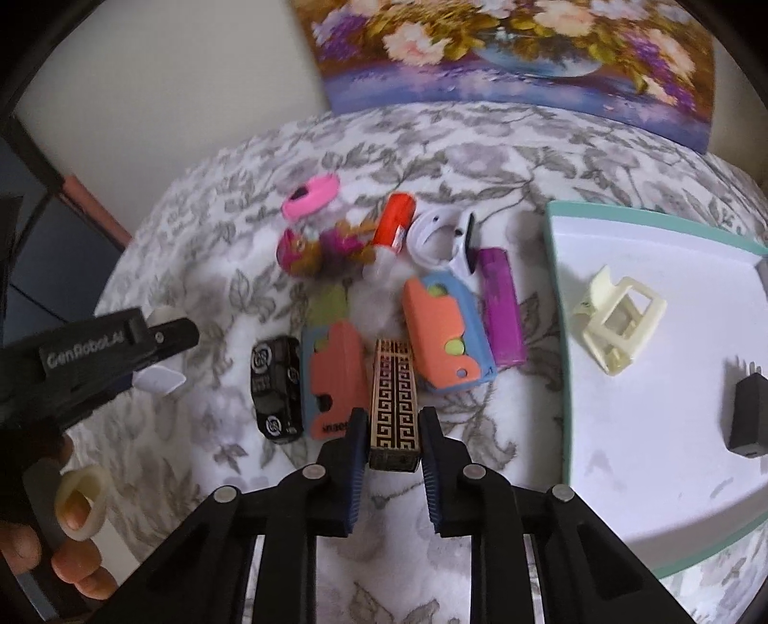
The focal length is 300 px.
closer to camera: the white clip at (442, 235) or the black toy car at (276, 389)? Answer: the black toy car
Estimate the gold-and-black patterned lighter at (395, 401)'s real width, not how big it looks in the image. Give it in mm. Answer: 19 mm
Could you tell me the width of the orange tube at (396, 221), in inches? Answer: 0.9 in
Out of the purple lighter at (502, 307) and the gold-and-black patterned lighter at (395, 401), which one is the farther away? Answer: the purple lighter
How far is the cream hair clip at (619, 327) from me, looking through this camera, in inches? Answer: 5.3 in
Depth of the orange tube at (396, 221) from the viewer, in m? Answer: 0.196 m
